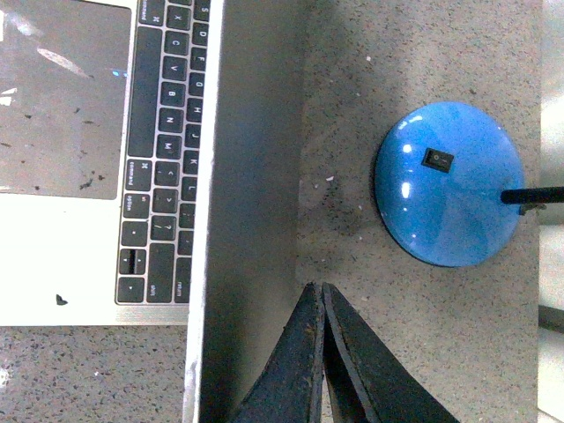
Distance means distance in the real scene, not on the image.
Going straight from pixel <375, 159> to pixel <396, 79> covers 7.2 cm.
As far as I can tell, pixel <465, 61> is 31.0 cm from the camera.
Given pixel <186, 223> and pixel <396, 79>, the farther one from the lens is pixel <396, 79>.
